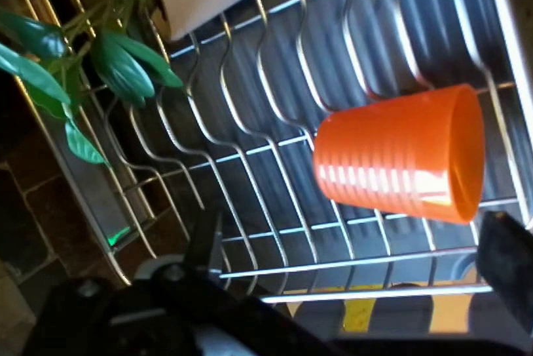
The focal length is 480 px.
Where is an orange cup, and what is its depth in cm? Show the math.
Location: (399, 154)
Endpoints: (315, 143), (484, 155)
Apparent size = √((484 − 315)² + (155 − 143)²) = 169 px
True size ≈ 9.6 cm
Depth = focal length × true size / apparent size = 480 × 9.6 / 169 = 27.3 cm
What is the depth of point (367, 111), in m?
0.275
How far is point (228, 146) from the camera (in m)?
0.382
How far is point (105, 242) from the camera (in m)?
0.385
